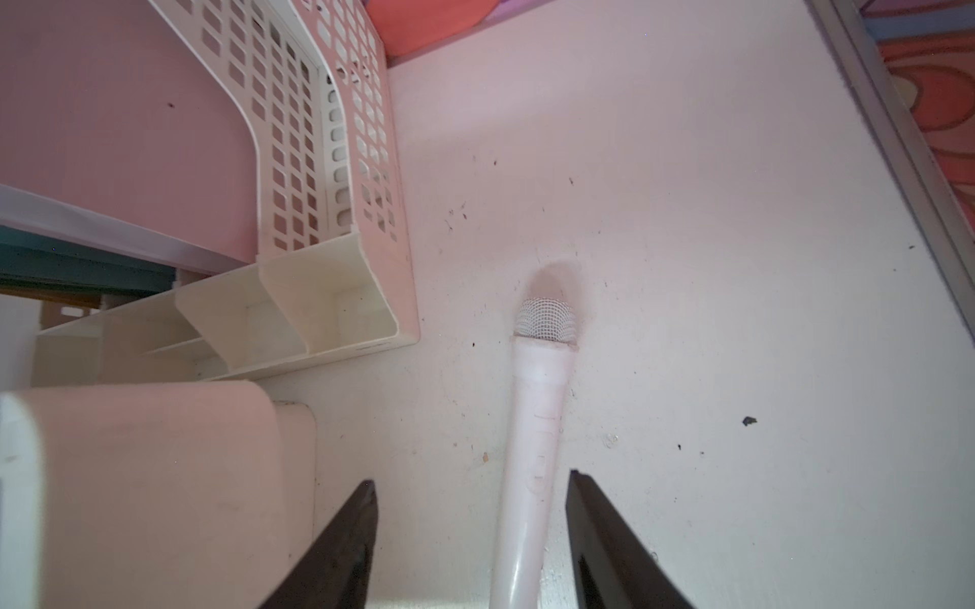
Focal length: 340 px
The left-right offset of the microphone near (536, 421) with respect to the end effector is 1.6 inches to the right.
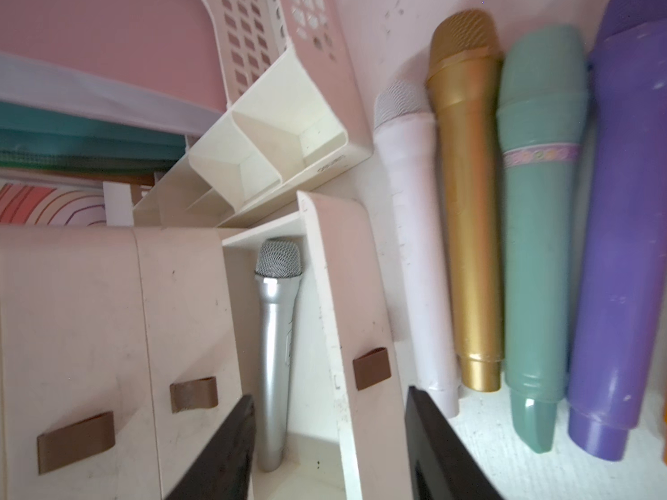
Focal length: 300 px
The left-right offset of the silver microphone near (277, 342) with respect to the end effector is 2.3 inches to the left.
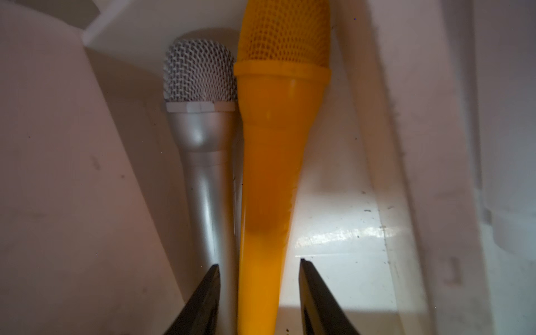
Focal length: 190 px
The left-right offset of the silver mic near (203, 174) with respect to the end effector is 1.5 inches to the left.
